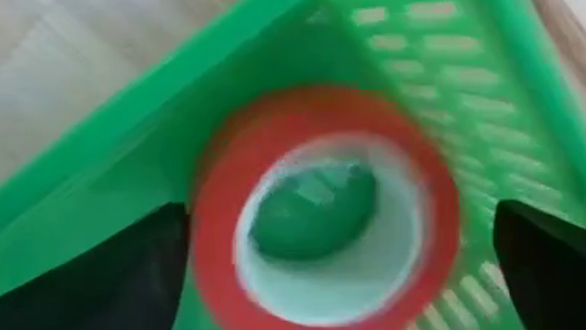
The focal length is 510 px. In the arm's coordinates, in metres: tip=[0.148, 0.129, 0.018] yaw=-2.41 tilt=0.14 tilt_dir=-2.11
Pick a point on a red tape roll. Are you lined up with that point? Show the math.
Red tape roll: at (325, 224)
Where the gripper would land: (334, 184)
Error right in the image ≈ -0.001 m
Error up in the image ≈ -0.012 m
Image right, in the arm's axes = (cos(yaw), sin(yaw)) = (cos(-2.41), sin(-2.41)) = (-0.744, -0.668)
Image up, in the arm's axes = (-sin(yaw), cos(yaw)) = (0.668, -0.744)
Move = error right × image right + error up × image up = -0.001 × (-0.744, -0.668) + (-0.012) × (0.668, -0.744) = (-0.007, 0.010) m
New position = tip + move = (0.148, 0.129) + (-0.007, 0.010) = (0.141, 0.139) m
Distance to move = √((-0.007)² + 0.010²) = 0.012 m
Lined up (within 0.02 m)? 0.012 < 0.02, so yes
